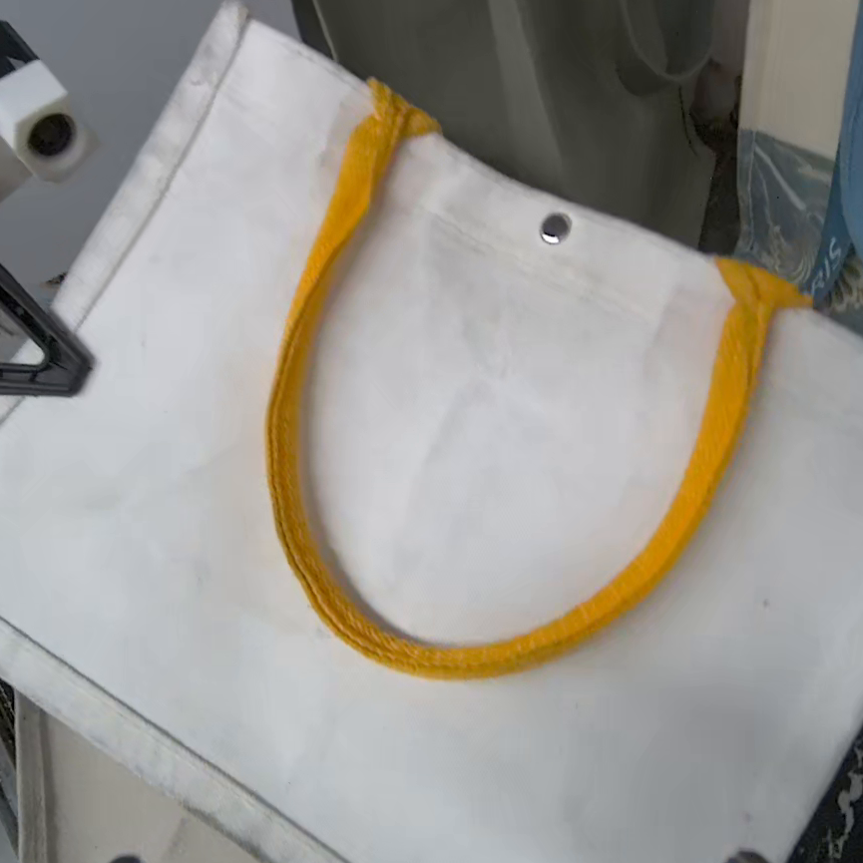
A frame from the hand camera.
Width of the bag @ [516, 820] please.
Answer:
Roughly 274 mm
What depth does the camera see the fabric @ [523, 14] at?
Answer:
Roughly 274 mm
